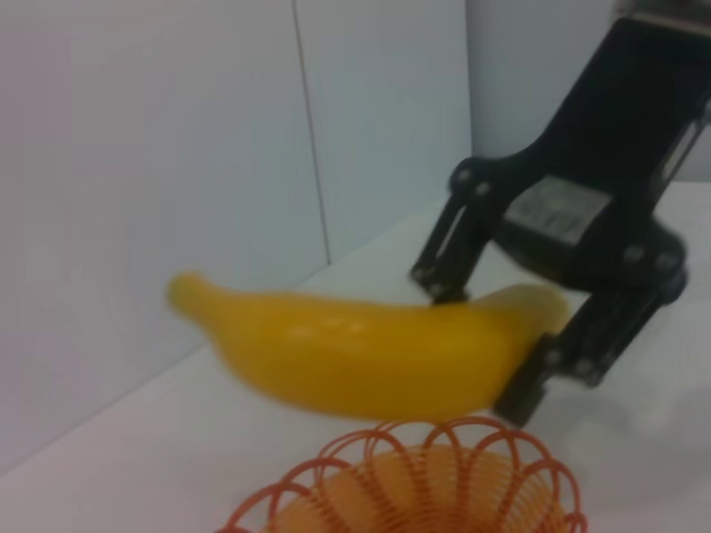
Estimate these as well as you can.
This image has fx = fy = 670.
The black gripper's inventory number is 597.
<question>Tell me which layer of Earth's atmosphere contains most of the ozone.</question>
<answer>Most of the ozone is in the stratosphere.</answer>
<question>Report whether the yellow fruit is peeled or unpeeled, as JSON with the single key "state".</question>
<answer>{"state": "unpeeled"}</answer>
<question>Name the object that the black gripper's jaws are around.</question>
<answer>The yellow banana.</answer>
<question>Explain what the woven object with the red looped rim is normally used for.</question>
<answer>It is normally used for holding or serving things such as fruit or bread.</answer>
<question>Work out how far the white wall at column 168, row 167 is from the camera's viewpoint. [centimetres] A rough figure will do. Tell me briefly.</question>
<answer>Roughly 50 centimeters from the viewpoint.</answer>
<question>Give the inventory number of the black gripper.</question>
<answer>It is 597.</answer>
